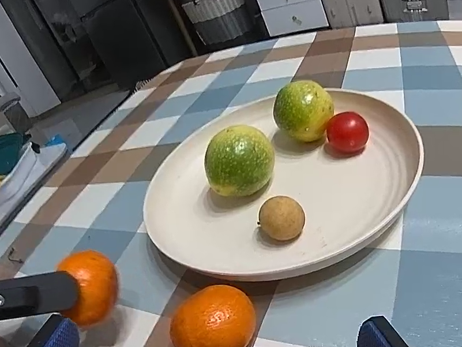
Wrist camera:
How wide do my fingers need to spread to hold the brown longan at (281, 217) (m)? roughly 0.028 m
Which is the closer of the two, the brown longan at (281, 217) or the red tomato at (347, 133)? the brown longan
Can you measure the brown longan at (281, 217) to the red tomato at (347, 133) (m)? roughly 0.088 m
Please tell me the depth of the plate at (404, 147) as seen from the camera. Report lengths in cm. roughly 21.5 cm
